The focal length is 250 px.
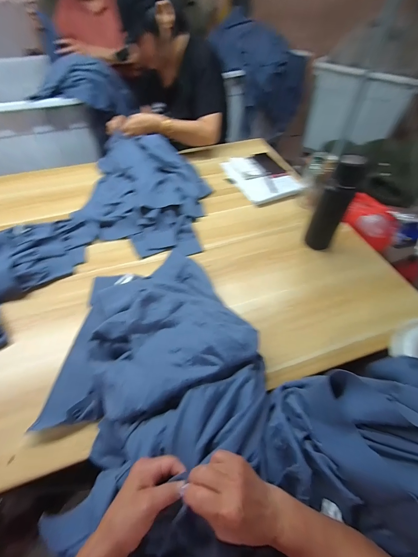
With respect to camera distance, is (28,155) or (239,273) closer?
(239,273)

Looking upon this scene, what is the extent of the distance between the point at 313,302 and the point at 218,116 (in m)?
0.797

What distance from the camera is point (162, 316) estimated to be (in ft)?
1.634

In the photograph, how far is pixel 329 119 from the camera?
1.771m

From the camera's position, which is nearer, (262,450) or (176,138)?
(262,450)

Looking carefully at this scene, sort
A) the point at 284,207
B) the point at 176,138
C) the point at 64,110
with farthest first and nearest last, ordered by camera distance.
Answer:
the point at 64,110, the point at 176,138, the point at 284,207

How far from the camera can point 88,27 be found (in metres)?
1.699

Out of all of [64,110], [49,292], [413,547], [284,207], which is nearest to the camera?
[413,547]

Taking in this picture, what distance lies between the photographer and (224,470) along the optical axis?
28.8 centimetres

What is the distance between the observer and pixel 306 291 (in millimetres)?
619

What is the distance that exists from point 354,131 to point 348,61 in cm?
54.1

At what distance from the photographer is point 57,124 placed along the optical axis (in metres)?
1.250

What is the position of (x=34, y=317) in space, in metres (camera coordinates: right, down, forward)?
(-0.400, 0.090, 0.578)

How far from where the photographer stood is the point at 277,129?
2121mm

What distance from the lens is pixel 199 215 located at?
788mm

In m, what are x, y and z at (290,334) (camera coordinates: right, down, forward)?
(0.178, 0.122, 0.554)

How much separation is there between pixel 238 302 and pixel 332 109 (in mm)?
1820

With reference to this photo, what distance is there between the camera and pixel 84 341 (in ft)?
1.687

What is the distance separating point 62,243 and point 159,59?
783 millimetres

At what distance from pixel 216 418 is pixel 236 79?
180.4 centimetres

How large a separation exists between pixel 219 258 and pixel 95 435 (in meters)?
0.482

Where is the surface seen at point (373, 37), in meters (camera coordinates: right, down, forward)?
(1.076, -1.580, 1.651)

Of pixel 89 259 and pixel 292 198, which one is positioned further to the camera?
pixel 292 198
